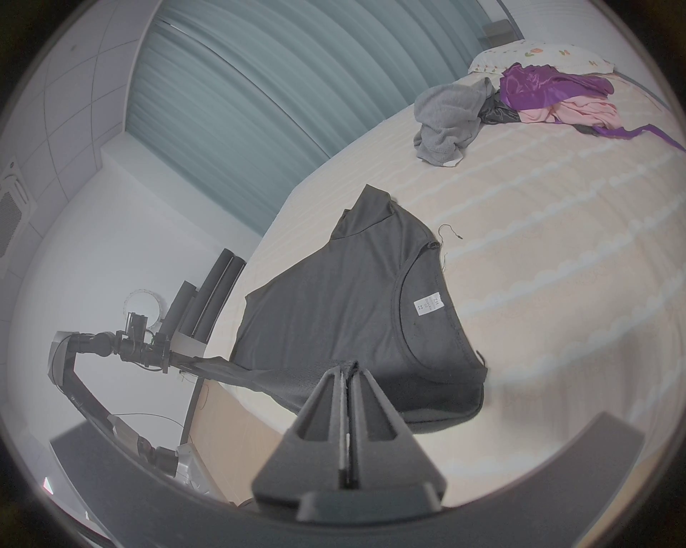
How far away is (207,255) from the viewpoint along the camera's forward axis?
2.026m

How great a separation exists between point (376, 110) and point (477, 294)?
155.1cm

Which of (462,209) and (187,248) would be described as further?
(187,248)

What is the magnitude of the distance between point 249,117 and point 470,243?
2.004 metres

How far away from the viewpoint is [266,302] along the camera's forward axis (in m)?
0.510

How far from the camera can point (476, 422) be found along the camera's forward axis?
11.0 cm

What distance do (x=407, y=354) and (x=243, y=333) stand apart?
1.655 ft

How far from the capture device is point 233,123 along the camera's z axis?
1305 mm

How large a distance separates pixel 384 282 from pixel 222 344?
2.252 ft

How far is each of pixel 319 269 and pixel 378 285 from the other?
175 millimetres

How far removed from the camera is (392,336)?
8.40 inches

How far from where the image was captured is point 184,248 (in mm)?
1814

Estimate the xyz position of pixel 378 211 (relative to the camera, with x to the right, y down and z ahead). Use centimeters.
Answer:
(7.2, -12.6, 36.0)

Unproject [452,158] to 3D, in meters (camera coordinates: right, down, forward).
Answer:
(0.214, -0.226, 0.294)

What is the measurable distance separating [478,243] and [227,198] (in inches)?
107.92

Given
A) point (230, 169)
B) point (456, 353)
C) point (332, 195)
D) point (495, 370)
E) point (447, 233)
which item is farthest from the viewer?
point (230, 169)

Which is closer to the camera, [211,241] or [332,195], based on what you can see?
[332,195]

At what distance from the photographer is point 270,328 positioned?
41.5cm

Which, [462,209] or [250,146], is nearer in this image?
[462,209]

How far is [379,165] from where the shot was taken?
0.531 meters

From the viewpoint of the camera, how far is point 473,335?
15.6cm

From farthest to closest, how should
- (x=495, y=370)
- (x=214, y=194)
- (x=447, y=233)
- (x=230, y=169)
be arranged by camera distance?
1. (x=214, y=194)
2. (x=230, y=169)
3. (x=447, y=233)
4. (x=495, y=370)

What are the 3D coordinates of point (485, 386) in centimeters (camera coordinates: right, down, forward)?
(12.7, 10.0, 12.3)
